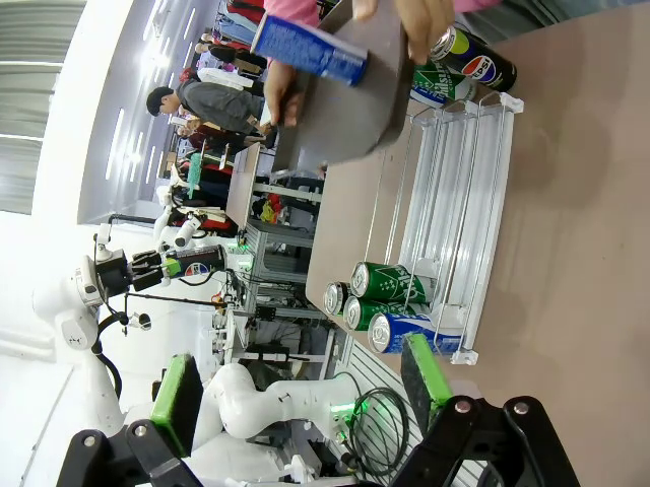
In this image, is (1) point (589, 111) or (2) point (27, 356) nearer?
(1) point (589, 111)

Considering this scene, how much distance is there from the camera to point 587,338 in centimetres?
32.3

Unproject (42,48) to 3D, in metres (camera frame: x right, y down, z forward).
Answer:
(-3.276, -2.355, 2.886)

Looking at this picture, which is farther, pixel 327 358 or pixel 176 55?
pixel 176 55

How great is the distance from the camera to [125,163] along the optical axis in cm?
433.9

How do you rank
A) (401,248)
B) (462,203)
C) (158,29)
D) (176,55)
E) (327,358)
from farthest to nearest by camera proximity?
(176,55)
(158,29)
(327,358)
(401,248)
(462,203)

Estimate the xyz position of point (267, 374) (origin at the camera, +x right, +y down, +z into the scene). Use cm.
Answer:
(-41.0, 87.6, 251.1)

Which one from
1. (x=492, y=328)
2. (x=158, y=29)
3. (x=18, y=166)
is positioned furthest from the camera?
(x=158, y=29)

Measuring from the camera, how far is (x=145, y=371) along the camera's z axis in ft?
11.30

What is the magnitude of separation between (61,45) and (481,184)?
4.68 meters

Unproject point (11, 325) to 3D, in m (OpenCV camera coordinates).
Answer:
(-3.647, 0.857, 3.130)

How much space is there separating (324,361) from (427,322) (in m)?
2.50

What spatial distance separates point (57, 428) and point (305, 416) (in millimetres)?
3020

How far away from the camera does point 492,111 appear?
48.3cm

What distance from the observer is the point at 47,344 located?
3.33 metres

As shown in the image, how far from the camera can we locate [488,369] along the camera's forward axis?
1.484 ft

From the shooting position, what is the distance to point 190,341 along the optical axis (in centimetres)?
358.1

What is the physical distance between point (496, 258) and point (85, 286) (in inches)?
28.26

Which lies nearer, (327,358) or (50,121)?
(327,358)

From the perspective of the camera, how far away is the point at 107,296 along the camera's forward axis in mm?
670

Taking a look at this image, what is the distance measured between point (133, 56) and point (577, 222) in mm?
4832

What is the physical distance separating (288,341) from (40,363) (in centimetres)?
303.3

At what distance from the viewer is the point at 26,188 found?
315.7cm
